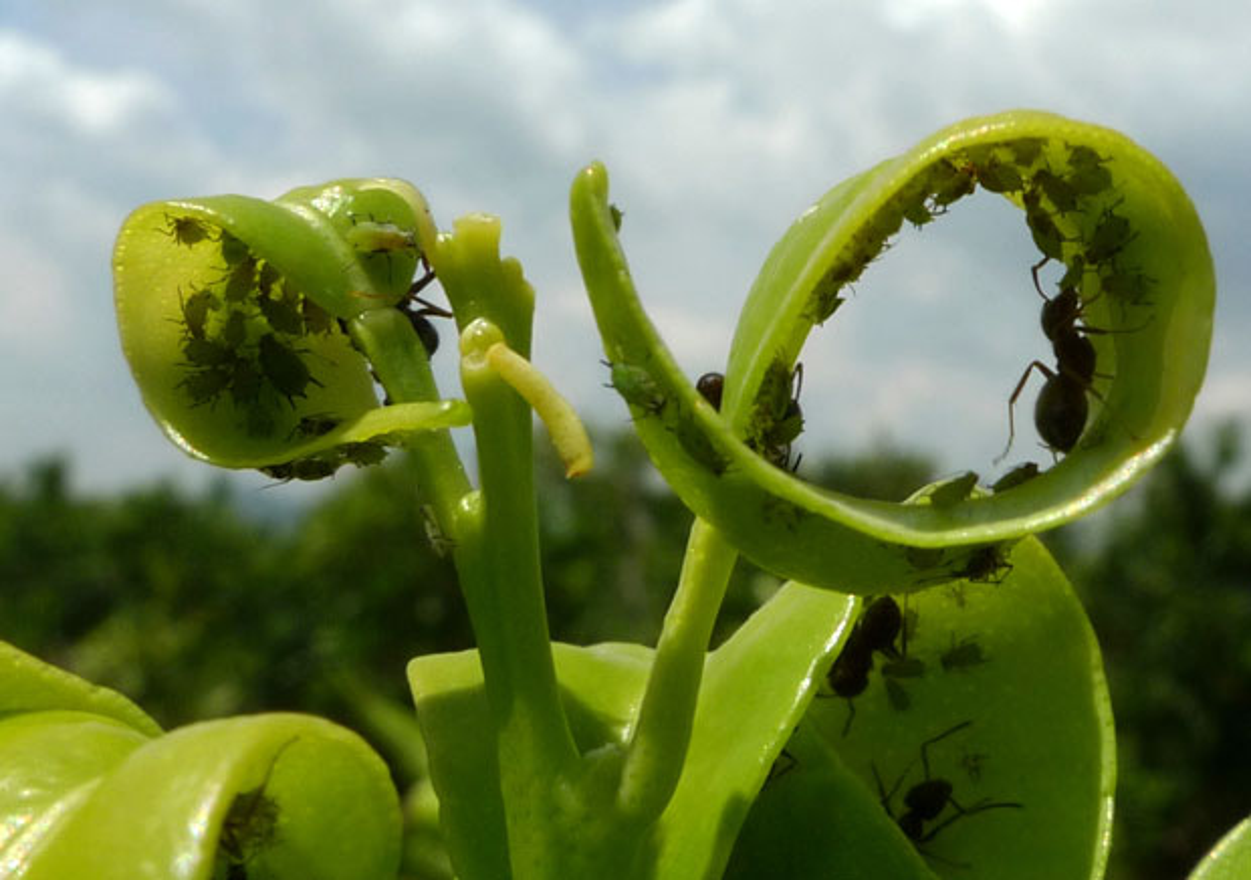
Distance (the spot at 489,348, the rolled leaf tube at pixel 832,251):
1.0 cm
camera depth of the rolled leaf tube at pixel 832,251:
5.8 cm
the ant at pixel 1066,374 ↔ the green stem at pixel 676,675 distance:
1.3 cm
